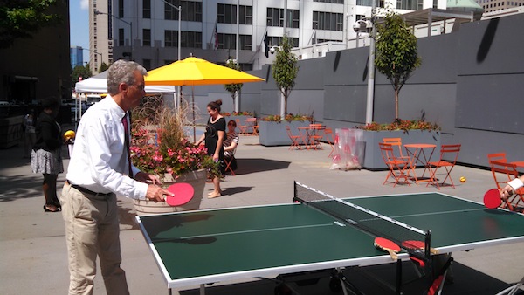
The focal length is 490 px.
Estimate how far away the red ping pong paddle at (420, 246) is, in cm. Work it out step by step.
Edges: (401, 243), (438, 252)
True span: about 26.3 cm
Span in the image = sqrt((438 - 401)^2 + (252 - 243)^2) = 38 px
Distance = focal length * true span / span in the image = 490 * 26.3 / 38 = 339.1 cm
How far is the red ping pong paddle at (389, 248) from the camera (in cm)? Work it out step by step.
Edges: (374, 239), (397, 257)
True span: about 20.5 cm
Span in the image = sqrt((397 - 374)^2 + (257 - 239)^2) = 29 px
Distance = focal length * true span / span in the image = 490 * 20.5 / 29 = 346.4 cm
